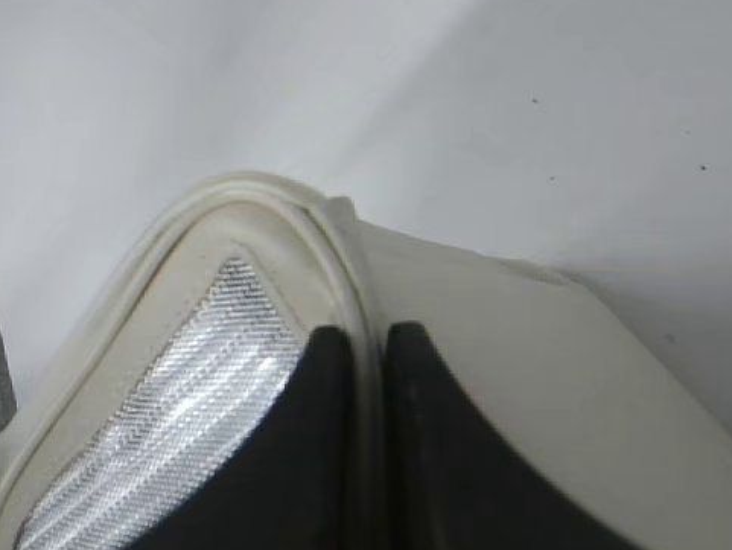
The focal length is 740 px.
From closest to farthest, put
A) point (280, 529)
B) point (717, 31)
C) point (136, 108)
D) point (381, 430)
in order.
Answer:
point (280, 529)
point (381, 430)
point (717, 31)
point (136, 108)

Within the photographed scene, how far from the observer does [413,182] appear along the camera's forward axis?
0.31 meters

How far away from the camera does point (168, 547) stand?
0.07 meters

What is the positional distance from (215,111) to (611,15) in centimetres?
21.1

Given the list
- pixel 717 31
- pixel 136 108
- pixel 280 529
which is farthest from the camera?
pixel 136 108

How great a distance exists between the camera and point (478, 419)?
0.291 feet

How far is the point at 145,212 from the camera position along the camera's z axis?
0.42 metres

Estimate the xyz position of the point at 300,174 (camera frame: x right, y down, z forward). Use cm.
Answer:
(-3.1, -4.8, 35.2)

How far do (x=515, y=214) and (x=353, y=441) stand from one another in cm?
20.0

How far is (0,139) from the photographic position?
1.772 ft

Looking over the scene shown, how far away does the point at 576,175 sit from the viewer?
0.27 m

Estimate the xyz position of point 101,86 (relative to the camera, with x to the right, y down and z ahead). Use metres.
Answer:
(-0.165, -0.118, 0.463)

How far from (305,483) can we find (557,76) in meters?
0.24

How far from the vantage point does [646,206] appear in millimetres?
258

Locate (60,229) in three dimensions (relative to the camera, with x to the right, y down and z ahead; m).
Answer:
(-0.193, -0.029, 0.476)

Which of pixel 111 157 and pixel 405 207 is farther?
pixel 111 157

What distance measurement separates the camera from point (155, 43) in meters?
0.43

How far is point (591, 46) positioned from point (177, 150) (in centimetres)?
23.2

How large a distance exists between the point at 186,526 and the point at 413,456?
0.03 metres

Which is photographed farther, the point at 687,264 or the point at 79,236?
the point at 79,236

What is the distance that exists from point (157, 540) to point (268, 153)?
310mm

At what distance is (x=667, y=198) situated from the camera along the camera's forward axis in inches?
9.99

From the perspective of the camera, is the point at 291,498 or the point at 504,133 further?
the point at 504,133
